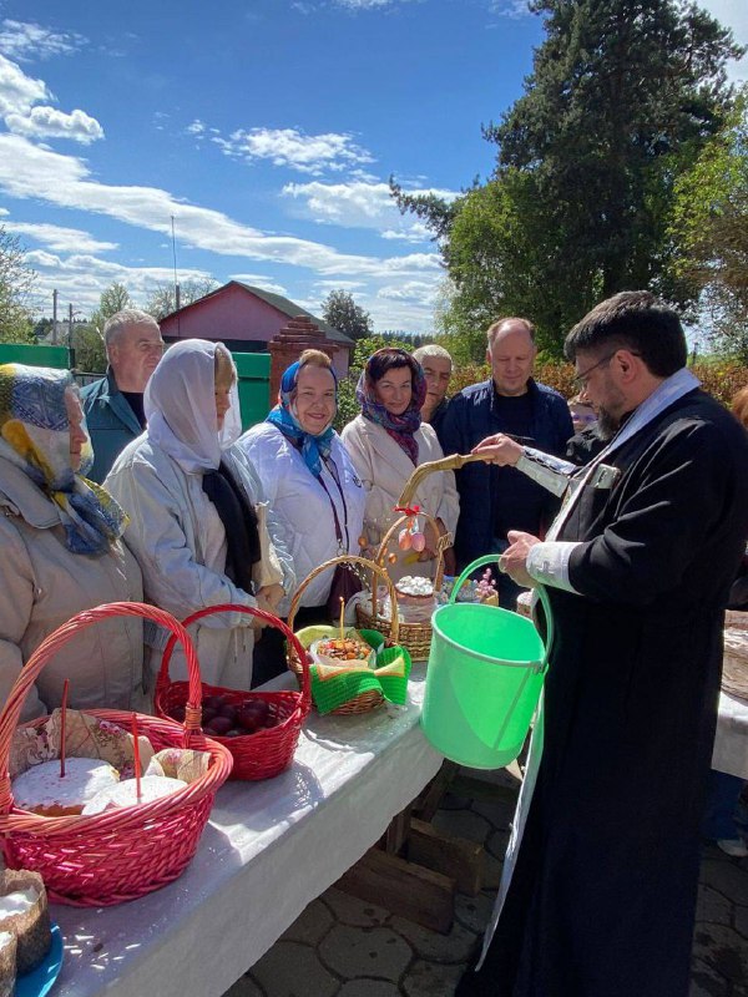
measured depth of the woman in white jacket located at [198, 514]: 1.89 metres
viewer distance to the green plastic bucket located at [481, 679]: 1.56 metres
depth to the woman in beige coat located at [398, 456]: 2.72 metres
est. distance point [608, 360] to the woman in white jacket located at [198, 514]: 0.99 metres
